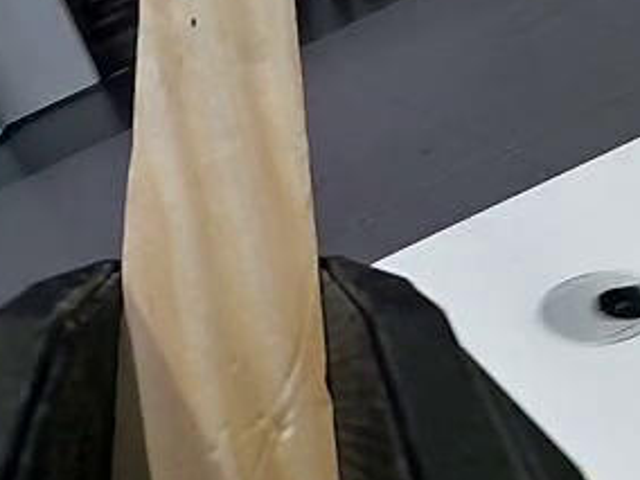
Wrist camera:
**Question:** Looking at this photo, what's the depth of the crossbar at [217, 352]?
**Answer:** Approximately 0.086 m.

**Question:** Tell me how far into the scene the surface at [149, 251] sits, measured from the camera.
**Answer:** Approximately 0.093 m.

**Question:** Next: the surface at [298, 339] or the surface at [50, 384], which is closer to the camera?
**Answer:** The surface at [50, 384].

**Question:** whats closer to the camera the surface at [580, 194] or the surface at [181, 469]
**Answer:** The surface at [181, 469].

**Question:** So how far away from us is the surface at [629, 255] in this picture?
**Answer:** Approximately 0.442 m.

